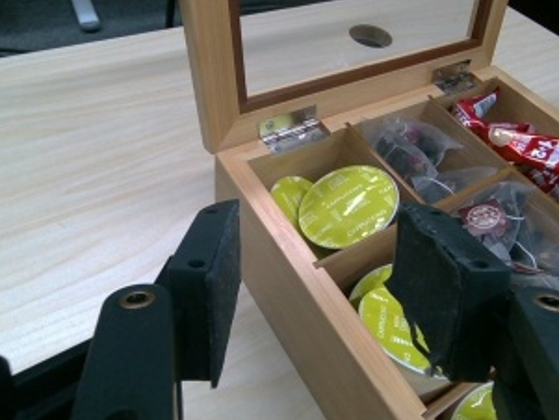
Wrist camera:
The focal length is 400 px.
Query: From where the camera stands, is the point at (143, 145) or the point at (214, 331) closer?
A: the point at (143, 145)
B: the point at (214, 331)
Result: B
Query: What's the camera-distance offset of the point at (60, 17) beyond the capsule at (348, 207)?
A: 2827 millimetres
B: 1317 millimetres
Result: B
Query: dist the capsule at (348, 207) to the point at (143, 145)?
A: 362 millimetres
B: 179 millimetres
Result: B
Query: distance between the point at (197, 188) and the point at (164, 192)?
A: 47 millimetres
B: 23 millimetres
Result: B
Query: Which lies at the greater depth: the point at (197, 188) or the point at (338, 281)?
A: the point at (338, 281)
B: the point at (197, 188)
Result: B
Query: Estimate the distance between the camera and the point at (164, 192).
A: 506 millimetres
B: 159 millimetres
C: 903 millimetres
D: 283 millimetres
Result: D
